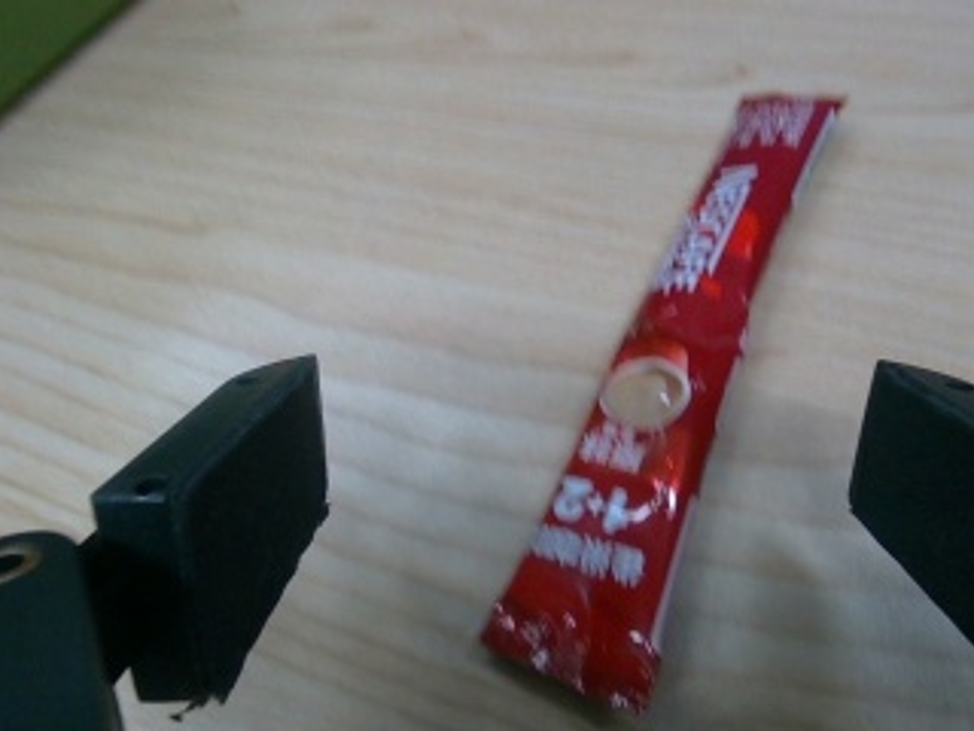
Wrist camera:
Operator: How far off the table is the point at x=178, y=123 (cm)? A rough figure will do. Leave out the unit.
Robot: 0
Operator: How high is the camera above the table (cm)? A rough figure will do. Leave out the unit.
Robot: 11
